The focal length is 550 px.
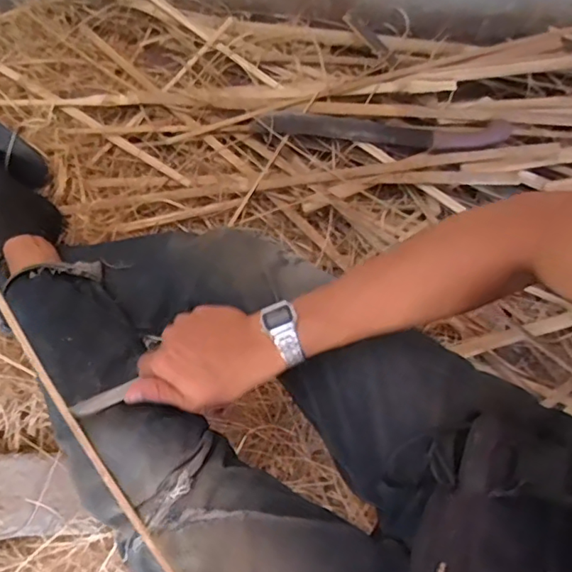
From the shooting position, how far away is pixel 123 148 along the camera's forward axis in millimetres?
898

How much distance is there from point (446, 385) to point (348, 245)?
0.405 meters

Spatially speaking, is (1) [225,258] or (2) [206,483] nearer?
(2) [206,483]

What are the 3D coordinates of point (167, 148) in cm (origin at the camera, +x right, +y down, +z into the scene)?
(-20.2, -23.1, 91.8)

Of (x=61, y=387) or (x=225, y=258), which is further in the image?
(x=225, y=258)

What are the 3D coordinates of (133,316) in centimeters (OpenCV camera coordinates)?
(-20.0, 4.1, 70.5)

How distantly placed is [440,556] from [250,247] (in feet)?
1.211

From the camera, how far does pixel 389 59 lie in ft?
3.092

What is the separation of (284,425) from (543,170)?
58.9 cm

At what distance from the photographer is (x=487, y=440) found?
1.258 feet

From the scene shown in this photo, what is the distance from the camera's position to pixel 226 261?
61.7 cm

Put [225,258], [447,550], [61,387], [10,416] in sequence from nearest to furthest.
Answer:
[447,550]
[61,387]
[225,258]
[10,416]

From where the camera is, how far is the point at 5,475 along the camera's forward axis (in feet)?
2.365

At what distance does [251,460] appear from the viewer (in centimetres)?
77.3

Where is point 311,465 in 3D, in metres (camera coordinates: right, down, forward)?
(0.035, 0.258, 0.794)

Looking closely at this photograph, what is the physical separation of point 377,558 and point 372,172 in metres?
0.570

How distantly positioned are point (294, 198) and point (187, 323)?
407mm

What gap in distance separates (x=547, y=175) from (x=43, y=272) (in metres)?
0.796

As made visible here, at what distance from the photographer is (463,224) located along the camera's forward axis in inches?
17.86

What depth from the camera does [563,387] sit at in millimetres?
876

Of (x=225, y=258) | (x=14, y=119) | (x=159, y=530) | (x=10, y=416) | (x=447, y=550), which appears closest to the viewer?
(x=447, y=550)

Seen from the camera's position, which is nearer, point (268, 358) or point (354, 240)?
point (268, 358)

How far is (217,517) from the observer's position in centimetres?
47.2
